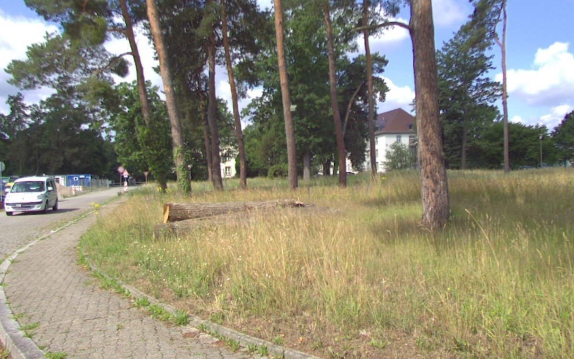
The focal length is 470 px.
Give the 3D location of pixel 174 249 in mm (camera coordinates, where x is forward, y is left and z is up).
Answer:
(7434, 1773, -1076)

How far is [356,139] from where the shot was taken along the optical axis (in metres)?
70.7

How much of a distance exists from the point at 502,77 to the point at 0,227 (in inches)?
1861

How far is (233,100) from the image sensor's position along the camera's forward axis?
31.1 m

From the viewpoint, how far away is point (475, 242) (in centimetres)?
618

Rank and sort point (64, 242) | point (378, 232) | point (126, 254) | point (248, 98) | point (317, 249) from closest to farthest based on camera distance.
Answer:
point (317, 249), point (378, 232), point (126, 254), point (64, 242), point (248, 98)

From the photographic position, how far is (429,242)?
20.8 feet

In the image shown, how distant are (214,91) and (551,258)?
31901 millimetres

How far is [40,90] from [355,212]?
79.7 feet

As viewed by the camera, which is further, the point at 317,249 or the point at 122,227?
the point at 122,227

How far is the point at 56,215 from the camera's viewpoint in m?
24.0

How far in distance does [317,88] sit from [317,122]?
4.45 m

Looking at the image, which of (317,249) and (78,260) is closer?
(317,249)

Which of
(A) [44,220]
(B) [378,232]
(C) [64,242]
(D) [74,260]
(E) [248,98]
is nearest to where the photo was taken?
(B) [378,232]

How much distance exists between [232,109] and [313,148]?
37055 mm

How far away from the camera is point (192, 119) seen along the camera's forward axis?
35.9 metres

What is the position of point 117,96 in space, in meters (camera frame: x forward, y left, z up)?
(30.31, 10.91, 5.23)

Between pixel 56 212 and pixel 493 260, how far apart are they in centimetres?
2523

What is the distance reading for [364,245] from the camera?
643 cm

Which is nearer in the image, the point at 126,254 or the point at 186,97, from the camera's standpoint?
the point at 126,254

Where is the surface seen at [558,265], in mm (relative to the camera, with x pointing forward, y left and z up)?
(4748, -2718, -831)

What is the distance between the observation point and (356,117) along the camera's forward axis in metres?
72.6

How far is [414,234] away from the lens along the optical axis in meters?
6.94
